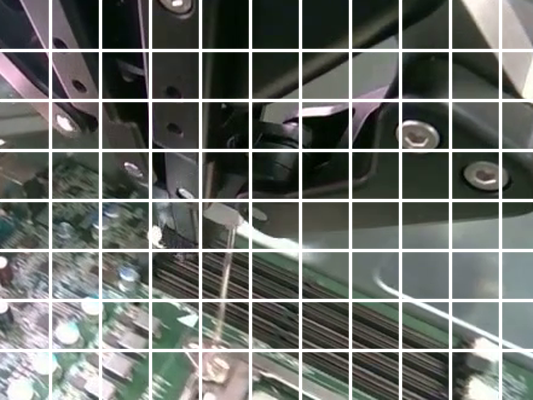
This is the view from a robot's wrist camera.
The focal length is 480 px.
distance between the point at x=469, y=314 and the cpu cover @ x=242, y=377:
4.1 in
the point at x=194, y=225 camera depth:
5.6 in
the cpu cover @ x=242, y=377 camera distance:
7.2 in
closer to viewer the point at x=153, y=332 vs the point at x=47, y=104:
the point at x=47, y=104
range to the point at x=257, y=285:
8.6 in
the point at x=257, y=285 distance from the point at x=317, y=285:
1.1 in
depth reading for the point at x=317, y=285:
8.9 in
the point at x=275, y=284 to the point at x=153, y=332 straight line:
2.4 in
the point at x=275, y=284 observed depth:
8.7 in
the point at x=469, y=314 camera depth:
8.5 in
